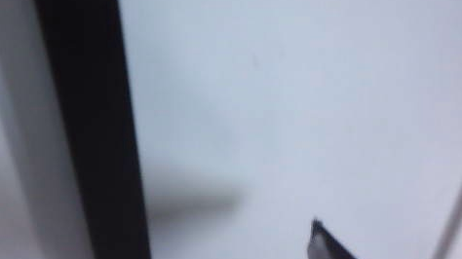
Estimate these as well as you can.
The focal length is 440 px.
> What's the distance to the handle at (67, 24) from the camera position, in inches?
About 3.6 inches
> lateral/vertical alignment correction for the handle at (67, 24)
Answer in inches.
0.5 inches to the left; 1.7 inches up
